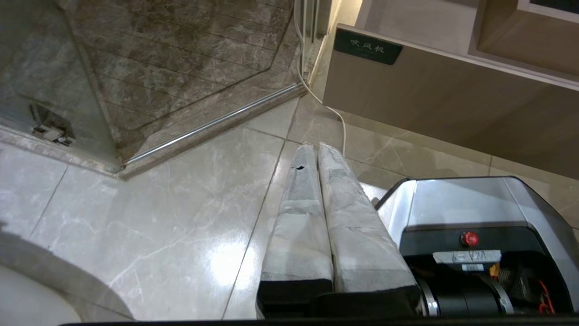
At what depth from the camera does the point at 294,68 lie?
820 millimetres

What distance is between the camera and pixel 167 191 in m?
0.765

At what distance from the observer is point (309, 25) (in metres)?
0.752

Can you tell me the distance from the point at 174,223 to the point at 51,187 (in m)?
0.344

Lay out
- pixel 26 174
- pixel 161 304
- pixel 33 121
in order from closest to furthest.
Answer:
pixel 33 121, pixel 161 304, pixel 26 174

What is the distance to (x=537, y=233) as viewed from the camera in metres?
0.531

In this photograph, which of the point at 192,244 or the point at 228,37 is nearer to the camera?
the point at 192,244

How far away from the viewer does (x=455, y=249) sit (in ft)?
1.709

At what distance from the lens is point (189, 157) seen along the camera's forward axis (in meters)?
0.789

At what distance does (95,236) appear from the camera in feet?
2.420

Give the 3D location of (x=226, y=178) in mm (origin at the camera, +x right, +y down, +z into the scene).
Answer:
(-162, 33, 776)

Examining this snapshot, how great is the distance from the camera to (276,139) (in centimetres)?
80.5

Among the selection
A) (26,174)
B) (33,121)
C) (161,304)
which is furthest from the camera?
(26,174)

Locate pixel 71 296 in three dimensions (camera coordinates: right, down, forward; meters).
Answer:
(-0.519, 0.314, 0.705)

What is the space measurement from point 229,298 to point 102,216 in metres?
0.384

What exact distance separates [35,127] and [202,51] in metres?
0.475

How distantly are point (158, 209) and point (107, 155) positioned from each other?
17.7cm

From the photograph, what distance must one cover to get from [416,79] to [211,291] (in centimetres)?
63.0

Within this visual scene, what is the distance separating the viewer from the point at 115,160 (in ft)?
2.351

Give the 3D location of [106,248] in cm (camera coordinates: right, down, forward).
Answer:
(-45.0, 20.5, 72.9)

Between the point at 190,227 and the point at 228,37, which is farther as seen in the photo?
the point at 228,37

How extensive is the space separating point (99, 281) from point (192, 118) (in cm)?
46.3
